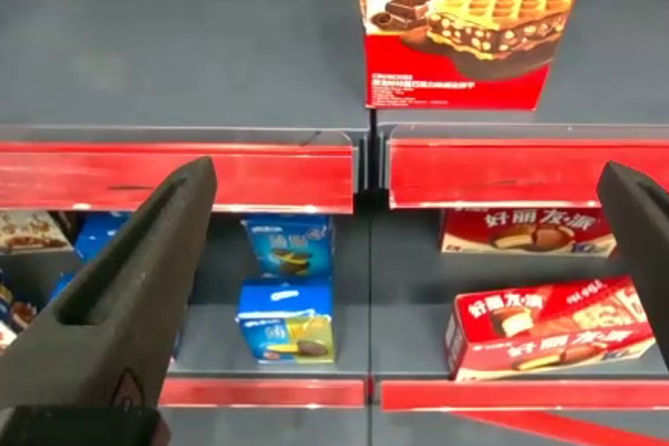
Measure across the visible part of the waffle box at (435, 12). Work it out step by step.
Actual span ≈ 9.6 cm
Edge pixels: (362, 12), (568, 12)
Span in the image = 568 - 362 = 206 px
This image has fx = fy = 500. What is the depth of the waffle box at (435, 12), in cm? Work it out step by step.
Depth = focal length * actual span / span in the image = 500 * 9.6 / 206 = 23.3 cm
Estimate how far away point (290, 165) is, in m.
0.271
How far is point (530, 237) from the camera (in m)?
0.653
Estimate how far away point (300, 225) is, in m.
0.556
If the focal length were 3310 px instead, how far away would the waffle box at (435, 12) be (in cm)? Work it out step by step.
Depth = focal length * actual span / span in the image = 3310 * 9.6 / 206 = 154.3 cm
